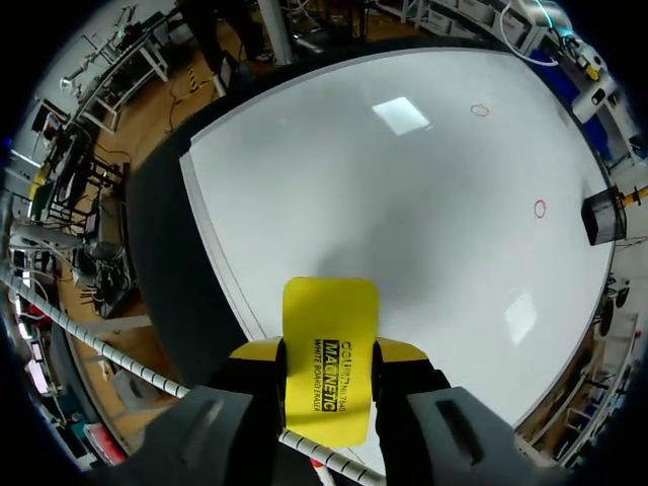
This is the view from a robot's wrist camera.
Could you estimate how far the flat yellow eraser at (329, 345) is from the camera (centimeters)?
Approximately 9.1 centimetres
What's the distance between the flat yellow eraser at (329, 345) and pixel (372, 75) (centimeters)?
Approximately 30.3 centimetres
How far from the camera would you say pixel (191, 341) is (centimeters)?
Approximately 17.6 centimetres
From the camera's point of view, is pixel (298, 356) or pixel (348, 229) farther away?
Pixel (348, 229)
Quick one: depth of pixel (458, 95) (centimeters)?
Approximately 19.9 centimetres
Compute the depth difference, pixel (372, 75) minus pixel (449, 185). Answer in centimeters.
Approximately 2.8 centimetres
Determine the distance from pixel (298, 356) to pixel (191, 341). Answer in centimeters.
Approximately 16.4 centimetres
